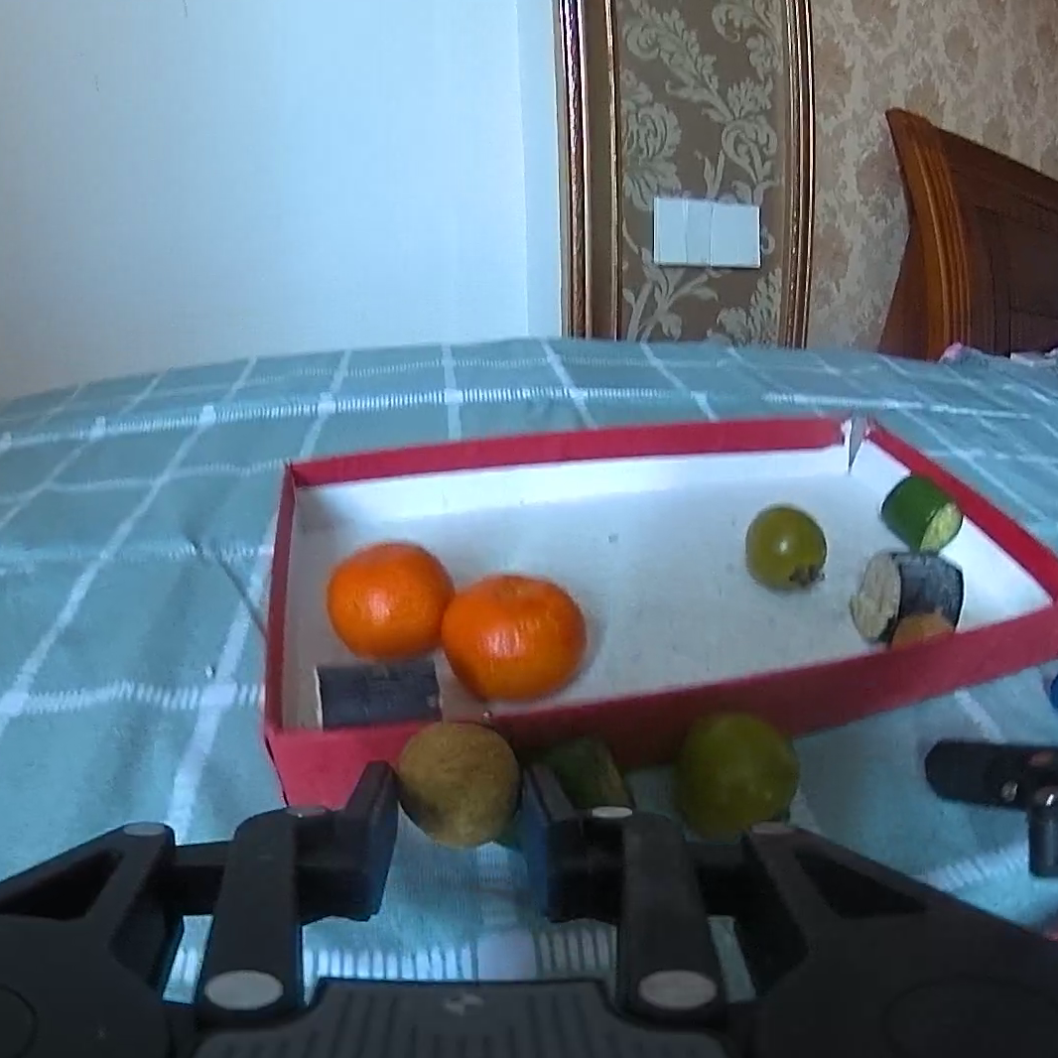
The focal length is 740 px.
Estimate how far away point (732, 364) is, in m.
0.60
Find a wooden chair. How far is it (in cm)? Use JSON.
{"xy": [1008, 249], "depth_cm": 95.4}
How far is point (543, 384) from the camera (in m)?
0.54
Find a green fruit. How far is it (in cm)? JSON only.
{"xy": [785, 549], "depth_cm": 27.3}
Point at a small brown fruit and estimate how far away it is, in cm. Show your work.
Position in the image: (460, 782)
Endpoints: (459, 722), (459, 849)
Size in the image = 849 - 722 = 127 px
True size ~ 2.6 cm
Depth = focal length * true size / size in the image = 740 * 2.6 / 127 = 15.1 cm
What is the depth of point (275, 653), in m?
0.22
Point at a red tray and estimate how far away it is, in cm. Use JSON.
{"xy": [681, 706], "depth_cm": 19.1}
